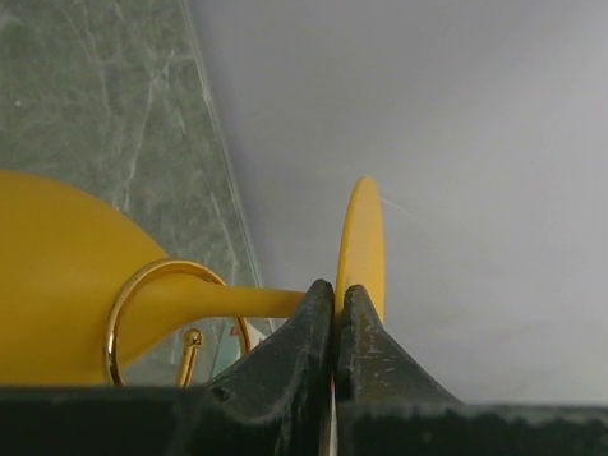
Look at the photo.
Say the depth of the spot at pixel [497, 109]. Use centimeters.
approx. 62.9 centimeters
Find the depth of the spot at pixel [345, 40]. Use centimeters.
approx. 69.2 centimeters
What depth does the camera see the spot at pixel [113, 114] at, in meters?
approx. 0.597 meters
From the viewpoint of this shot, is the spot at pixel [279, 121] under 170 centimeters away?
yes
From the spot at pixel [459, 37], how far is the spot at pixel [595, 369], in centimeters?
approx. 44.2 centimeters
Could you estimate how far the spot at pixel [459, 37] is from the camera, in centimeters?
approx. 62.9 centimeters
